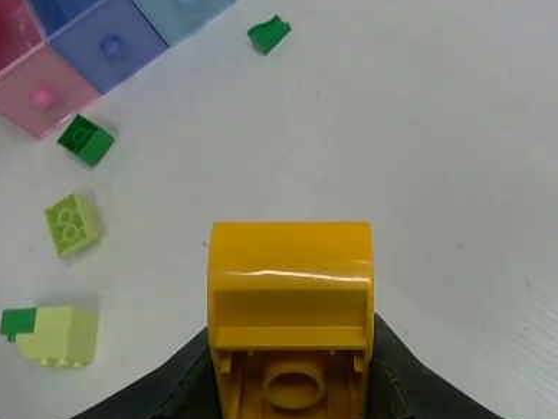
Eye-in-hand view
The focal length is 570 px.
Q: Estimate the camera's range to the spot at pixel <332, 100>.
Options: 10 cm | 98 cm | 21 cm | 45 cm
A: 45 cm
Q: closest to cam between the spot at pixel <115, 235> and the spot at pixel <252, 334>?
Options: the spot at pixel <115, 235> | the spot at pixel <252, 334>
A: the spot at pixel <252, 334>
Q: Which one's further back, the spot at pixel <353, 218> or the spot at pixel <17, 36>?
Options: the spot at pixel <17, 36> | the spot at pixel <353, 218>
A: the spot at pixel <17, 36>
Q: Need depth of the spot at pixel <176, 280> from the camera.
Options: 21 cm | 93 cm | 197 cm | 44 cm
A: 44 cm
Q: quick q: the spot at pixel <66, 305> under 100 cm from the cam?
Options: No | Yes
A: Yes
